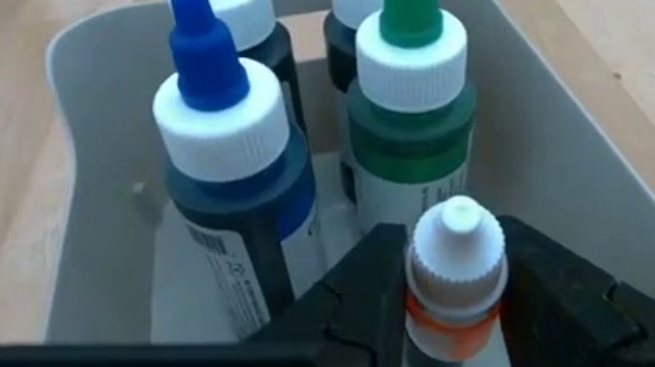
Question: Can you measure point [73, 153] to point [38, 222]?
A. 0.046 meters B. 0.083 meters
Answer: B

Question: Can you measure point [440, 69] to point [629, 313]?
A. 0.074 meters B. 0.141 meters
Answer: A

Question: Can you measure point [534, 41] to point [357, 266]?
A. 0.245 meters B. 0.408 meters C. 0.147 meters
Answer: A

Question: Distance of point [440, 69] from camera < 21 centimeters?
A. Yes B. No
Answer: A

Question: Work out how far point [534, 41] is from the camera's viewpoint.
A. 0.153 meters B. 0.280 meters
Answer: B

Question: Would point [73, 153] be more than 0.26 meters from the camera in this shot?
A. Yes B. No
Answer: B

